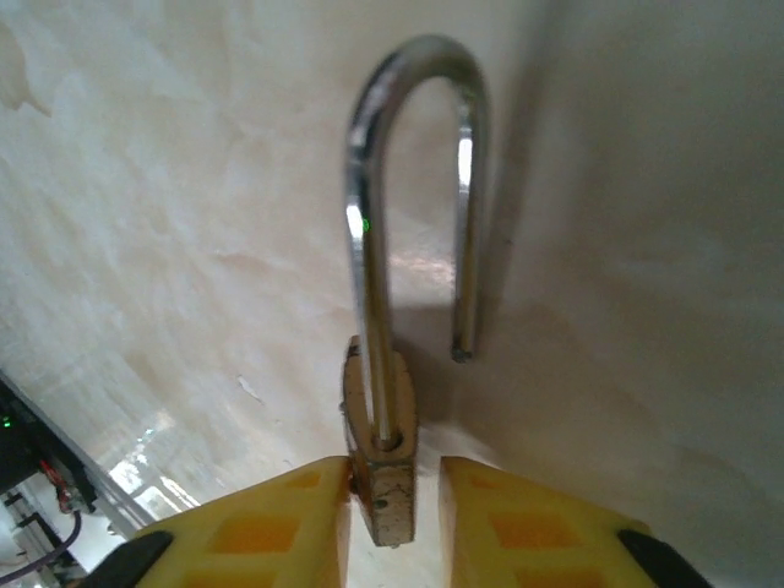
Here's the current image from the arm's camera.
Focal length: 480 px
The horizontal offset in the image from the tool tip to the padlock @ [390, 484] is 0.001m left.
The straight-line distance between the gripper tips and the silvery shackle @ [369, 221] is 0.057m.
The z-distance from the camera to the padlock @ [390, 484] is 0.082m.
